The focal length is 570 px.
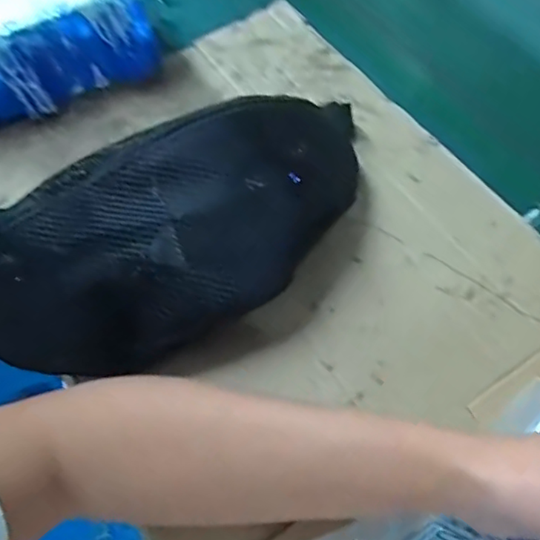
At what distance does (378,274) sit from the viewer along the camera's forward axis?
39.5cm

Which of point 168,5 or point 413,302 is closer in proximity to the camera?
point 413,302

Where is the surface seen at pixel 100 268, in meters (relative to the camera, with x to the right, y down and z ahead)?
(-0.096, 0.001, 0.355)

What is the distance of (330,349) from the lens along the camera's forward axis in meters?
0.37

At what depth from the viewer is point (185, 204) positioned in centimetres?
35.5

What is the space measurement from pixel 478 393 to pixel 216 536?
177 millimetres

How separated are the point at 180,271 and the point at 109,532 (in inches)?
34.38

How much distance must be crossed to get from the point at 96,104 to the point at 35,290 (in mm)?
239

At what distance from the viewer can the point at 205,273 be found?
1.186 ft

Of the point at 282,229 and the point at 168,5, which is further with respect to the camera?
the point at 168,5

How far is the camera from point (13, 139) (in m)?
0.53

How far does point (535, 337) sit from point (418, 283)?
3.34 inches

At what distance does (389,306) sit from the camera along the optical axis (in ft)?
1.25

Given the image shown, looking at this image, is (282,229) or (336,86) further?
(336,86)

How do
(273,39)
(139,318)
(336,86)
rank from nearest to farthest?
(139,318), (336,86), (273,39)

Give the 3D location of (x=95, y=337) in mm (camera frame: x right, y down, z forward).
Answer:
(-103, 42, 363)

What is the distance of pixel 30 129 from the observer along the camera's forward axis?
1.751 feet

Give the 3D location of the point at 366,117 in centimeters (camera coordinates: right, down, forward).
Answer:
(8.2, -12.4, 48.6)

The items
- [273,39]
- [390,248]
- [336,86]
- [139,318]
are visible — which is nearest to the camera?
[139,318]

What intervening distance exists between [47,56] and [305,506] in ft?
1.40

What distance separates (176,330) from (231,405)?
0.338 ft

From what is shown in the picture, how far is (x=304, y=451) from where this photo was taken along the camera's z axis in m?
0.26

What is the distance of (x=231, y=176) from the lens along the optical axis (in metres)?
0.36
